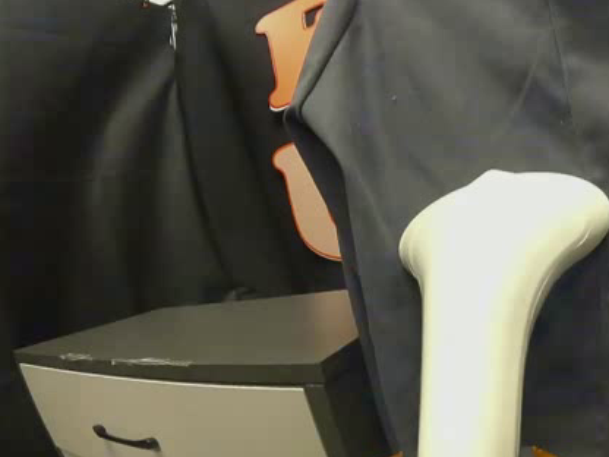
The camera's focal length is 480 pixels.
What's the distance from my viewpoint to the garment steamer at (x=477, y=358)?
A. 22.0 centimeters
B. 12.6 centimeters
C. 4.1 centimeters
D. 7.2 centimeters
B.

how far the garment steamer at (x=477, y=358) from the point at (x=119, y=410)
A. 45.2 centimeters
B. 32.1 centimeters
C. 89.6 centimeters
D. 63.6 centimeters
A.

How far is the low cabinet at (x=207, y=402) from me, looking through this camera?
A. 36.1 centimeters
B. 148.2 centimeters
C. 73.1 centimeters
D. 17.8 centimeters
A.

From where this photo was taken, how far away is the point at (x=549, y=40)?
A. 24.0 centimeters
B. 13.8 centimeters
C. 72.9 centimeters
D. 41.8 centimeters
A.

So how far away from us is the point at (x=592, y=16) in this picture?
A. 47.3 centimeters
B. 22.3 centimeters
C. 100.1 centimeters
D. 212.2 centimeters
B.

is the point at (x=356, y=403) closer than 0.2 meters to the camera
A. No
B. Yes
A.

